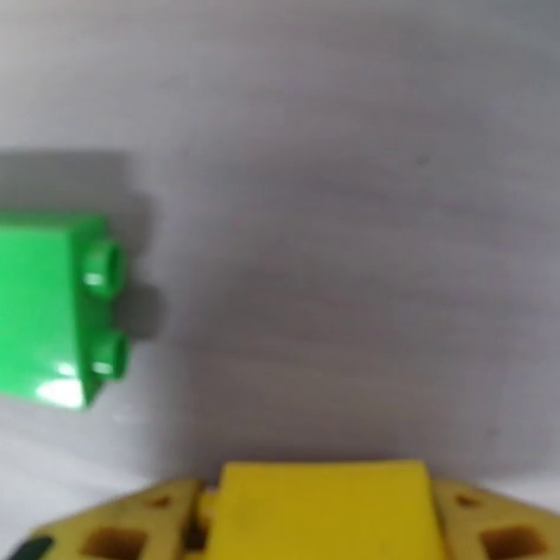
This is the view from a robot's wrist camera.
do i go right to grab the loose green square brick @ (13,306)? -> No
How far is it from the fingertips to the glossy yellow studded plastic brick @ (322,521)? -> 1.9 cm
